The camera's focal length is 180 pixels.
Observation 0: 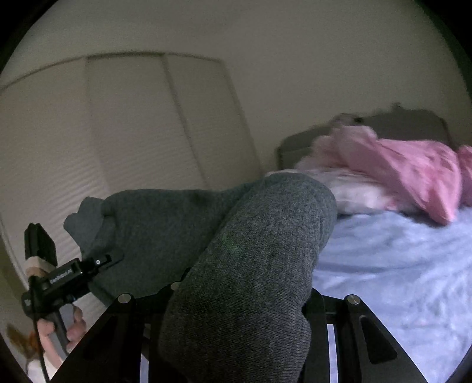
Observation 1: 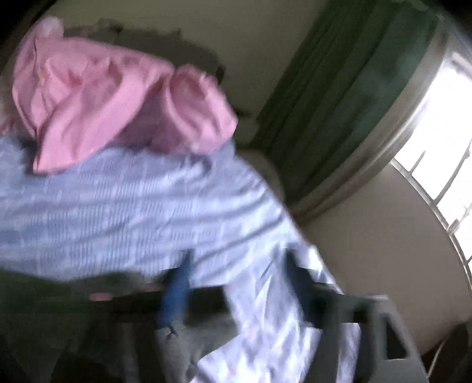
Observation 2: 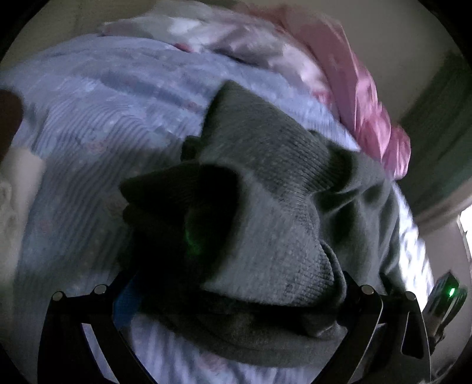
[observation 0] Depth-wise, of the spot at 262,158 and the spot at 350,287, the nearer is the spot at 350,287.
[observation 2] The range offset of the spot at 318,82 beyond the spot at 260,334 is 0.31 meters.
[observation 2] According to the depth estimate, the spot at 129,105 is 0.17 meters from the camera.
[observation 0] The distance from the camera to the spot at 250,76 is 1.89 meters.
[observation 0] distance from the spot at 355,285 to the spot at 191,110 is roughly 1.85 meters
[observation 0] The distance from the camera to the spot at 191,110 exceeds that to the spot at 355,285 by 1.24 meters.
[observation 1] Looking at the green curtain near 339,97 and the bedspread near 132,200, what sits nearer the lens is the bedspread.
